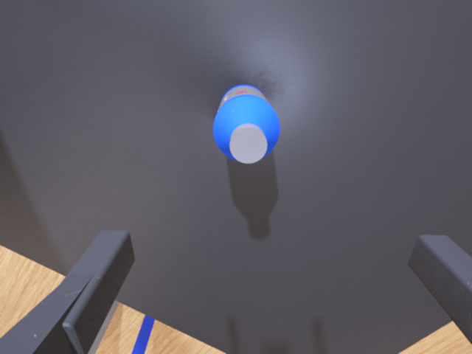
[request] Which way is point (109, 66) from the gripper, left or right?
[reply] left
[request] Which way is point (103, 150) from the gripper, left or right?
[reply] left
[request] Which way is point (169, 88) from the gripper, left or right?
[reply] left
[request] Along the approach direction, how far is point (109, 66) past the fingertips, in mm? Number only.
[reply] 269
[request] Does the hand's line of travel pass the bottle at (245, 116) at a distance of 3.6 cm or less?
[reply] Yes.
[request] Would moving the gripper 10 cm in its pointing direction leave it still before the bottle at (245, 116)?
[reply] Yes.
